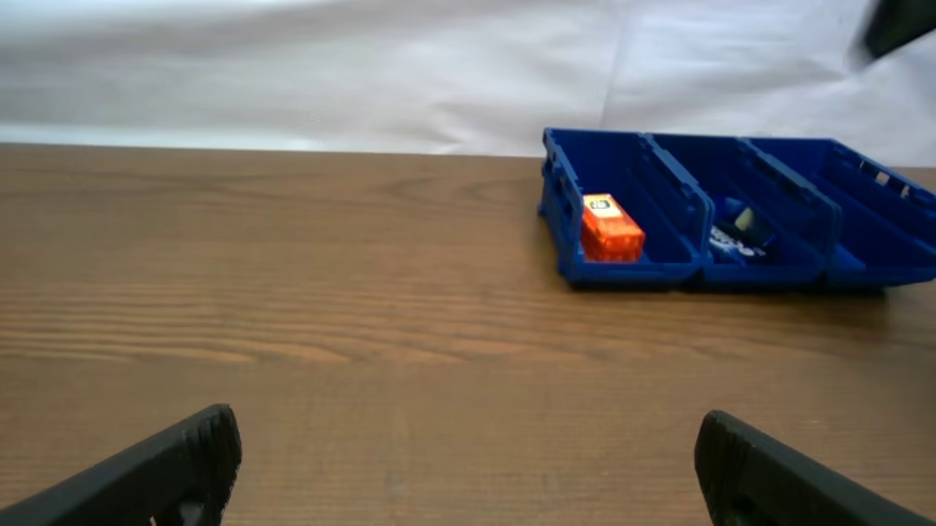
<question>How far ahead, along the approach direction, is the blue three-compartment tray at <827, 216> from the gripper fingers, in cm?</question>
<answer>Approximately 28.2 cm.</answer>
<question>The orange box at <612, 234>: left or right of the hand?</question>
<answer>Right.</answer>
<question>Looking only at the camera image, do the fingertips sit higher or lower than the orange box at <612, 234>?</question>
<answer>Lower.</answer>
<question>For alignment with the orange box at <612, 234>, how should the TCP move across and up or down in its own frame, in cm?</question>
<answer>10.3 cm right and 7.2 cm down.</answer>
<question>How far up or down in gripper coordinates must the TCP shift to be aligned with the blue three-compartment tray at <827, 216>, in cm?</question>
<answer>5.3 cm down.</answer>
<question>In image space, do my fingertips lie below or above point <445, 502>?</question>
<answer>Above.</answer>
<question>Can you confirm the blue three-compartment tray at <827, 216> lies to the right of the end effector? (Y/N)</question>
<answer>Y.</answer>
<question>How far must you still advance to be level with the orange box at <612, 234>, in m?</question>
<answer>Approximately 0.281 m.</answer>
